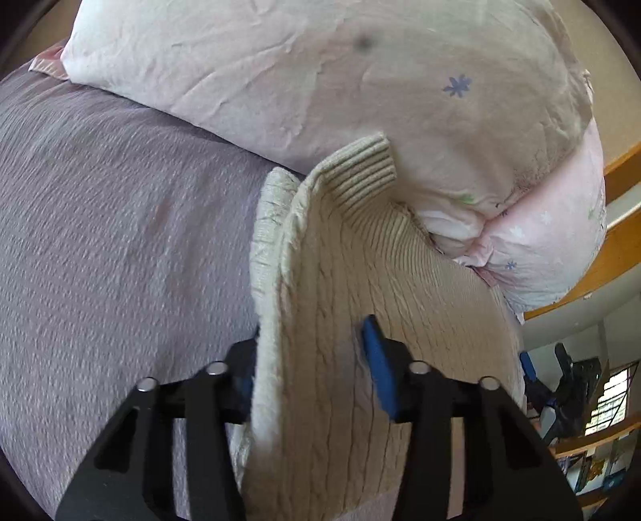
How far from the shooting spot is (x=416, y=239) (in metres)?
0.226

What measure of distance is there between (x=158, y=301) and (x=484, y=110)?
22.8 cm

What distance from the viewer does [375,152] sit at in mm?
140

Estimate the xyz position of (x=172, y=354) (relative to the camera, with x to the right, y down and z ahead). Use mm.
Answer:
(-68, 43, 94)

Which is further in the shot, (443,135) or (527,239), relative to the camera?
(527,239)

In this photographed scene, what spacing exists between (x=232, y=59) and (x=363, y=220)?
0.433 ft

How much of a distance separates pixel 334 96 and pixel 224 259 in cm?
10.8

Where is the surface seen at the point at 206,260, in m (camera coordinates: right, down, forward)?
(-0.060, -0.001, 0.121)

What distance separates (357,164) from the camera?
0.465ft

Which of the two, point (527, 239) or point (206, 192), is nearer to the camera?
point (206, 192)

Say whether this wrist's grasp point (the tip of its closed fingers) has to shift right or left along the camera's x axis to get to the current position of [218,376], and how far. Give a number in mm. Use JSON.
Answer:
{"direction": "left", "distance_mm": 33}

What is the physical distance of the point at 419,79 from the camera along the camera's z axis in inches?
4.01

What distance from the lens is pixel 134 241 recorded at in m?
0.097

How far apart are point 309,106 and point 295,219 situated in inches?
2.61

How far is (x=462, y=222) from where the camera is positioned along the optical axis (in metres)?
0.232

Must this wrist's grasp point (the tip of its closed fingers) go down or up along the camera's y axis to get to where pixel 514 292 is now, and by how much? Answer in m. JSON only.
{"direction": "down", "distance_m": 0.030}

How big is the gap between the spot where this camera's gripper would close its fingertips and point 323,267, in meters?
0.033

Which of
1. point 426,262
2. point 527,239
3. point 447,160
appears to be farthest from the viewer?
point 527,239

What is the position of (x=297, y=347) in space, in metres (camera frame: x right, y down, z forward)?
(-0.009, 0.033, 0.091)

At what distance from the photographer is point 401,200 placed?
0.199 m

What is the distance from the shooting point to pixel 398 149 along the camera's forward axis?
0.146m

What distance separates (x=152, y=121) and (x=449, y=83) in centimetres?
18.7

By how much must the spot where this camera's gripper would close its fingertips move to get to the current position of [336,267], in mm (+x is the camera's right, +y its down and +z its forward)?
(9, -32, 2)

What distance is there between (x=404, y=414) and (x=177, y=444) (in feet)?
0.315

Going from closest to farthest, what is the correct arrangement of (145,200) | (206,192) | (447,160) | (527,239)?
(145,200)
(206,192)
(447,160)
(527,239)

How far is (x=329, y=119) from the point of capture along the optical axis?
0.411ft

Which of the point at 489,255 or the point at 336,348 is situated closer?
the point at 336,348
